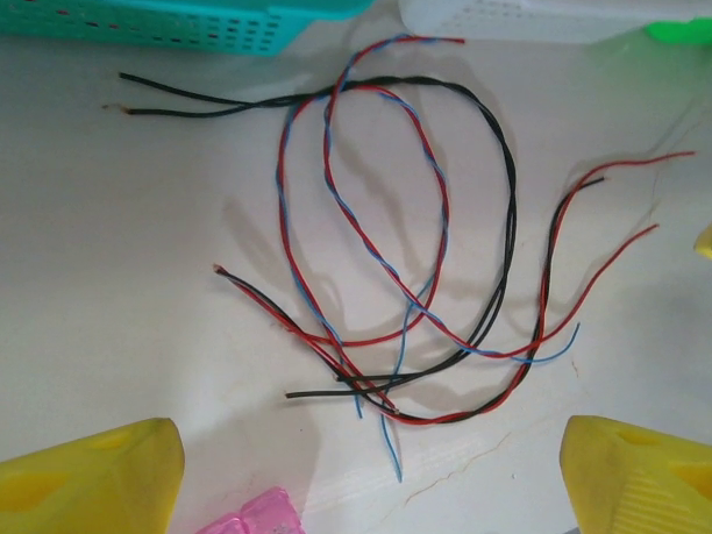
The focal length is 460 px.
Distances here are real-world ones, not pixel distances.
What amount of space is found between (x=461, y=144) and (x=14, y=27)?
29.3cm

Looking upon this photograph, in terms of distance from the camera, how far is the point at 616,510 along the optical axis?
7.5 centimetres

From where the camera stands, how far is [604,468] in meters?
0.078

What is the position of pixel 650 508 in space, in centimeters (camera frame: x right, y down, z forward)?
(4.3, 3.6, 6.6)

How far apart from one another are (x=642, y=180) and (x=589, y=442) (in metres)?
0.412

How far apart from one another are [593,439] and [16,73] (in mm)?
340

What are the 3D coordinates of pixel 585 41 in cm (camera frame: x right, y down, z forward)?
(19.5, -19.2, 38.3)

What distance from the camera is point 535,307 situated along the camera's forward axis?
0.361 m

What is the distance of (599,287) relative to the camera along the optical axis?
1.255 ft

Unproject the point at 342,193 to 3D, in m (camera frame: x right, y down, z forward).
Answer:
(-0.009, -0.052, 0.323)

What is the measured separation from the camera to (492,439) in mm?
336

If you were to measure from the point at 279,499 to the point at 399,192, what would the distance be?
0.219 m

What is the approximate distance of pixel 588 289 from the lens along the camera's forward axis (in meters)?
0.377

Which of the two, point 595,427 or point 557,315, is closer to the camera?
point 595,427

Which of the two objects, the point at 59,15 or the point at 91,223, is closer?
the point at 59,15

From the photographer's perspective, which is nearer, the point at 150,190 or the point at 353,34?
the point at 150,190

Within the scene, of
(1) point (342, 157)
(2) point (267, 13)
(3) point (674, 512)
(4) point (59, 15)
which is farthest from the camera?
(1) point (342, 157)

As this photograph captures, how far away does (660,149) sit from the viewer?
42.4 cm

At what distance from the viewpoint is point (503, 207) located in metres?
0.362

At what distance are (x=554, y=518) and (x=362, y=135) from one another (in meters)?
0.324

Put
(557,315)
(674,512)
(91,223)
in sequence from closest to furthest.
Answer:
(674,512) → (91,223) → (557,315)

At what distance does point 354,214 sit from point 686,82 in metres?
0.383

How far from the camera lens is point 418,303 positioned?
0.323 metres
